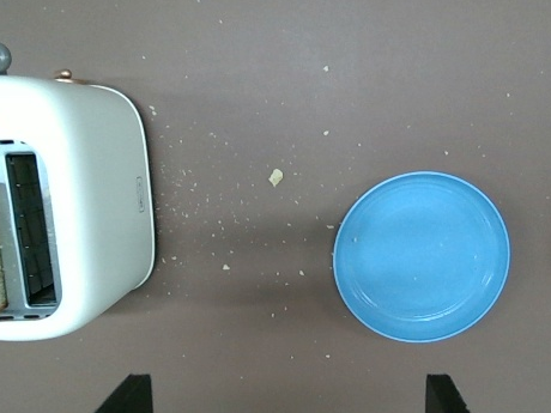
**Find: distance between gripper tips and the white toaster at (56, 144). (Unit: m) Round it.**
0.30

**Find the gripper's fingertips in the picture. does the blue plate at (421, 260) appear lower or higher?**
higher

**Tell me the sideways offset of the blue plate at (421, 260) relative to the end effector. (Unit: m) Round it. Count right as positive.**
0.13

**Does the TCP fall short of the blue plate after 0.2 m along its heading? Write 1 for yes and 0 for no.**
1

